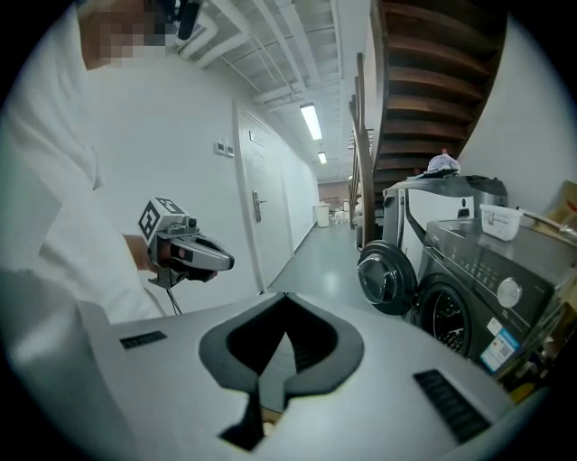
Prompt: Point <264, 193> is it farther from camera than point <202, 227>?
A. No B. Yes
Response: B

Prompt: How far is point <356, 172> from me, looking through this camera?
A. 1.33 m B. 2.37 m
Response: B

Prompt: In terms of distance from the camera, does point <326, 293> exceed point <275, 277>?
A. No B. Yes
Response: A

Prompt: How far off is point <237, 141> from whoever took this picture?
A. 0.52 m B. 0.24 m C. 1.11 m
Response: C

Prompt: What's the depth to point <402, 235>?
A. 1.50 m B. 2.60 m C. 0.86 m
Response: C

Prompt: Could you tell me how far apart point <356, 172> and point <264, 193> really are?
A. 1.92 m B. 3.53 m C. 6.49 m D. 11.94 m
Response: A

